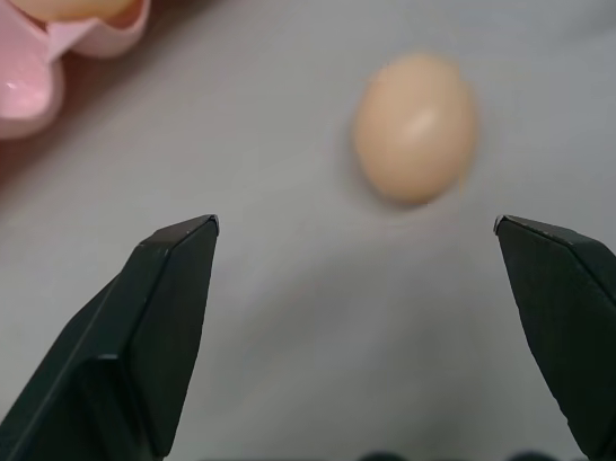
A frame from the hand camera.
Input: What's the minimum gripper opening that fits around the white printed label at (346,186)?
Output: Not in the image
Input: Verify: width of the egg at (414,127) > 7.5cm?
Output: No
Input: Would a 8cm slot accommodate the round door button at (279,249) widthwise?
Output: Round door button not visible
